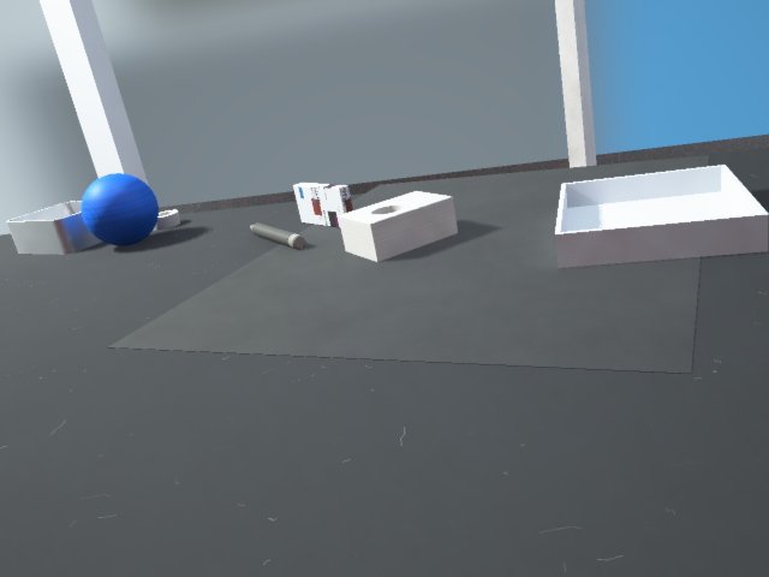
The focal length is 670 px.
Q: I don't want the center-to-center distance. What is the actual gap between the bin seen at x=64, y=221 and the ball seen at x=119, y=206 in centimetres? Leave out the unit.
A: 2.3
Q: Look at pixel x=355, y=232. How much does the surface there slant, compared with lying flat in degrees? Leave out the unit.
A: 90
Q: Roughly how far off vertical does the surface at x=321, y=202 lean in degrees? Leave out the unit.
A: 0
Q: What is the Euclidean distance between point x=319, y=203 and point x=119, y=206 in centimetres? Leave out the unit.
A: 18.3
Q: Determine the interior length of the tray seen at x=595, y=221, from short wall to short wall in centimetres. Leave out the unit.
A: 11.0
